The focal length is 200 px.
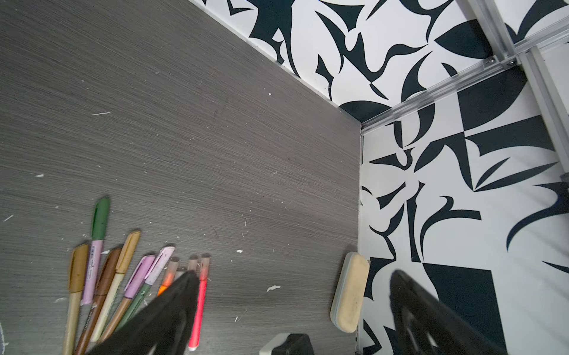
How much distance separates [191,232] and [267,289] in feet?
0.656

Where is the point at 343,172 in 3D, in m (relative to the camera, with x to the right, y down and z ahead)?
(0.172, 0.009, 0.666)

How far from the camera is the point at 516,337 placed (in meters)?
0.367

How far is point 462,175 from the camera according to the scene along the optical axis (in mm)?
519

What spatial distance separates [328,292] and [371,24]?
0.658 m

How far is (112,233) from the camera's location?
312 millimetres

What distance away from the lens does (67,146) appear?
305mm

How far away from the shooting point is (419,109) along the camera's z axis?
677 millimetres

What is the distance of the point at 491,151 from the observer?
485mm

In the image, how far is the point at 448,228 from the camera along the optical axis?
505 mm

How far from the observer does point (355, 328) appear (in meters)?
0.484

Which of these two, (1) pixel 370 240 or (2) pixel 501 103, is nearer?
(2) pixel 501 103

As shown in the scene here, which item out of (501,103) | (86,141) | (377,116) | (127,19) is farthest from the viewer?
(377,116)

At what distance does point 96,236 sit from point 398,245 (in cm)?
68.2

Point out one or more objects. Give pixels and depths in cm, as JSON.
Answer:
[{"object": "tan oblong eraser", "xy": [351, 295], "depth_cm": 50.3}]

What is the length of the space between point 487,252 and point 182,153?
677 mm

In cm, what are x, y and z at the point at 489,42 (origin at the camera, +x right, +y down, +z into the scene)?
(47.5, -28.7, 47.7)
